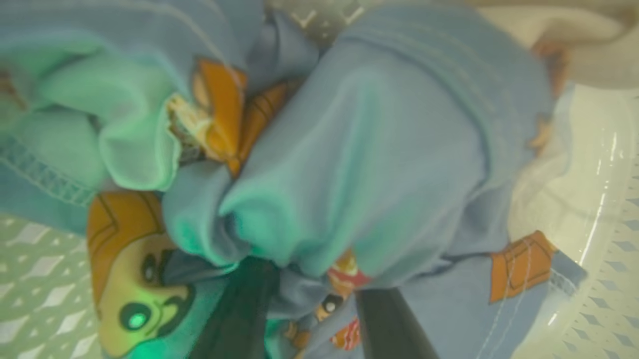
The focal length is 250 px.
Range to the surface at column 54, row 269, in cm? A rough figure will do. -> 8 centimetres
